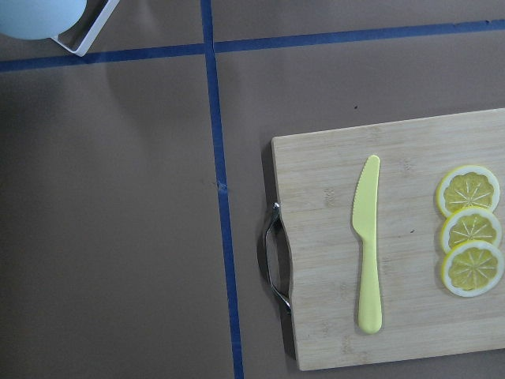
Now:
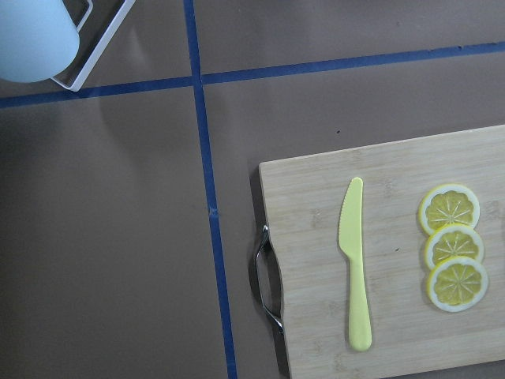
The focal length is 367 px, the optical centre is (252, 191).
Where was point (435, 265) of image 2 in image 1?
[451, 249]
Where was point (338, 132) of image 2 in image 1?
[355, 107]
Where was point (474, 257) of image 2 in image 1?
[491, 242]
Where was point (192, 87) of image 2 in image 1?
[203, 55]
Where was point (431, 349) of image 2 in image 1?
[441, 334]
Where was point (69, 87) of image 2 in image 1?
[75, 51]
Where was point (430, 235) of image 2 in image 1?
[447, 218]
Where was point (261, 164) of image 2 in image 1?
[274, 139]
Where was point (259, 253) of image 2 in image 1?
[268, 231]
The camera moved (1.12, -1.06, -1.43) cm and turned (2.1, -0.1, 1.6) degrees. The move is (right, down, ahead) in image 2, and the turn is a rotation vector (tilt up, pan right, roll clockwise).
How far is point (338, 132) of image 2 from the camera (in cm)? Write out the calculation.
Match in image 1: (355, 107)
Lens distortion: small
With the camera's turn undone = (355, 107) rotated by (-2.1, 0.1, -1.6) degrees = (353, 118)
Shift in x = 353 - 338 = 15 px
Pixels from centre = 353 - 252 = 101 px
Depth = (focal length · move right - pixels from centre · move ahead) / shift = (367 · 1.12 - 101 · (-1.43)) / 15 = (411.04 - (-144.43)) / 15 = 555.47 / 15 = 37.0 cm
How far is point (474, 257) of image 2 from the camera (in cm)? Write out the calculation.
Match in image 1: (491, 242)
Lens distortion: small
With the camera's turn undone = (491, 242) rotated by (-2.1, 0.1, -1.6) degrees = (495, 249)
Shift in x = 495 - 474 = 21 px
Pixels from centre = 495 - 252 = 243 px
Depth = (focal length · move right - pixels from centre · move ahead) / shift = (367 · 1.12 - 243 · (-1.43)) / 21 = (411.04 - (-347.49)) / 21 = 758.53 / 21 = 36.1 cm
